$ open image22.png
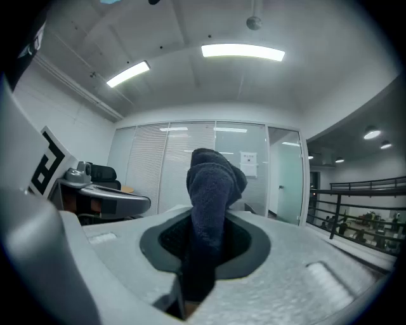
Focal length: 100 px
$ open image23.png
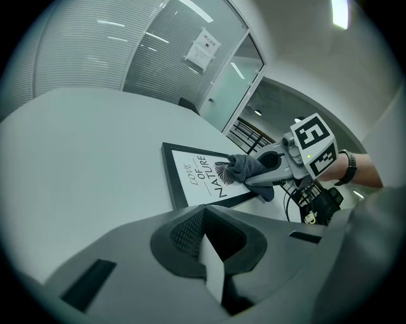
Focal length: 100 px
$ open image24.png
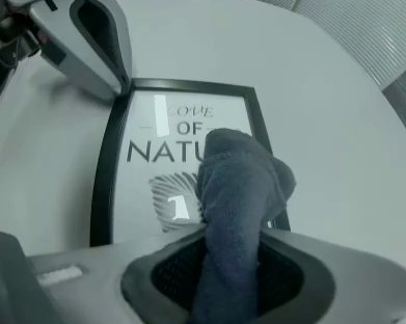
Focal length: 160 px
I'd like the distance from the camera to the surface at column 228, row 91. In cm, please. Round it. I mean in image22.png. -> 219 cm
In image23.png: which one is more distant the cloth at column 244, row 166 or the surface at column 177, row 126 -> the surface at column 177, row 126
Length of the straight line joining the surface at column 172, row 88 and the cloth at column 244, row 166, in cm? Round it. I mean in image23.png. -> 132 cm
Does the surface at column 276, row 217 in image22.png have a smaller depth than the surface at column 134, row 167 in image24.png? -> no
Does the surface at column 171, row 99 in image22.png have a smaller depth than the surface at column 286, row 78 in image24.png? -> no
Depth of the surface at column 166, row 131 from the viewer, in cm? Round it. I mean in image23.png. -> 25 cm
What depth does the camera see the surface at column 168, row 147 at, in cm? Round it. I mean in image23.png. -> 18 cm
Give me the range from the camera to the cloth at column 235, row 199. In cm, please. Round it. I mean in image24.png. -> 9 cm
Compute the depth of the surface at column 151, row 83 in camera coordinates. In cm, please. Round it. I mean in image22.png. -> 227 cm
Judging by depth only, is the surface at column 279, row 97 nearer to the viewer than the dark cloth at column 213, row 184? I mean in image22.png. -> no
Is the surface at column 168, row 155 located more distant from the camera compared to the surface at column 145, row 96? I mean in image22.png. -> no
